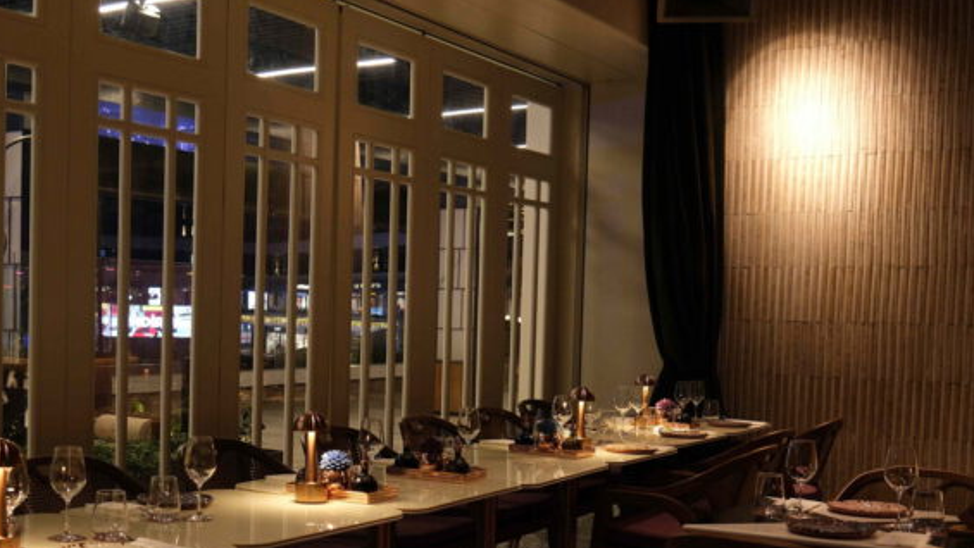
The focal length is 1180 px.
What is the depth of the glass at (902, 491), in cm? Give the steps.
Edge pixels: (910, 445), (900, 525)
Real size ≈ 24.9 cm
Size in the image = √((910 - 900)² + (525 - 445)²) = 81 px
Distance = focal length · real size / size in the image = 1180 · 24.9 / 81 = 362.7 cm
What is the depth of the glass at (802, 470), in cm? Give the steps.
Edge pixels: (801, 437), (801, 497)
Real size ≈ 19.8 cm
Size in the image = 497 - 437 = 60 px
Distance = focal length · real size / size in the image = 1180 · 19.8 / 60 = 389.4 cm
